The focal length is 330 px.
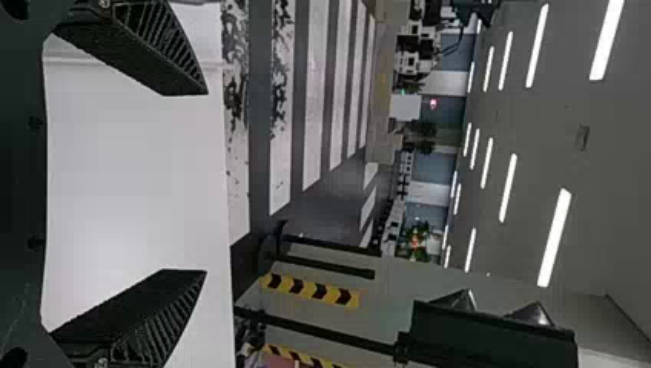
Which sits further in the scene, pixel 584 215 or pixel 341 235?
pixel 341 235

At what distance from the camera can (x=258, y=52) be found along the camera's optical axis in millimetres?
2184

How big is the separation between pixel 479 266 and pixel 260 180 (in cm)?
631.9

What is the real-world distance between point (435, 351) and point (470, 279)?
1.46 m

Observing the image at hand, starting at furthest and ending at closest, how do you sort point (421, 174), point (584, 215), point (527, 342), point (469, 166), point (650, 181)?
point (421, 174), point (469, 166), point (584, 215), point (650, 181), point (527, 342)

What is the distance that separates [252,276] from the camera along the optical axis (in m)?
2.53

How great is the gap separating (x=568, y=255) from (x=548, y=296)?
1.04 metres

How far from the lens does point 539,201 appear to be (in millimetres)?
4364

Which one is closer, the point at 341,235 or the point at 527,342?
the point at 527,342

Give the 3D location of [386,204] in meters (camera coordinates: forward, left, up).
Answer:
(12.278, -2.223, -0.820)

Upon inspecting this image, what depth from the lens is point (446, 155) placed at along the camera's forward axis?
1387.3 cm

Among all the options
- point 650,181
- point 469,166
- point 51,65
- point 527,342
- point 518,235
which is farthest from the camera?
point 469,166

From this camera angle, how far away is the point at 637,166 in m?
2.52

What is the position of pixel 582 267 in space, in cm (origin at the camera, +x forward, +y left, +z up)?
(309.1, -240.8, -80.0)

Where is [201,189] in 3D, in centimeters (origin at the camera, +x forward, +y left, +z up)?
(59.0, 22.0, -1.2)

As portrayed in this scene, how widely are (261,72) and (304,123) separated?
96.2cm

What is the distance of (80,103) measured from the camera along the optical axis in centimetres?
36.6

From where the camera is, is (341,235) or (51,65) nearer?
(51,65)

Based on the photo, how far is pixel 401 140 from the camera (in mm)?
8531

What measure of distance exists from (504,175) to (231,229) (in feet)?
19.11

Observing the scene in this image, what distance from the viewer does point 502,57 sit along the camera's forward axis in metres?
7.90

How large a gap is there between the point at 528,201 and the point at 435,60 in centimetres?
616.4

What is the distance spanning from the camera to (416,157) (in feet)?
46.86
